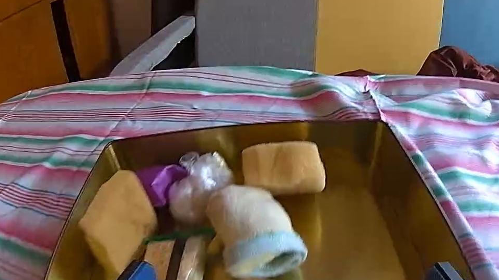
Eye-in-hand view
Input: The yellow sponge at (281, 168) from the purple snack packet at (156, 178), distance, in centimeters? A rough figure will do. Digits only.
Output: 11
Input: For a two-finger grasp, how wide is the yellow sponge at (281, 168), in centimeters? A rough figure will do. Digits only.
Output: 4
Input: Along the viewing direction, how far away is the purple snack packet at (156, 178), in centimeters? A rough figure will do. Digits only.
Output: 26
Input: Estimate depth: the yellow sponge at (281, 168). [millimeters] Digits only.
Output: 252
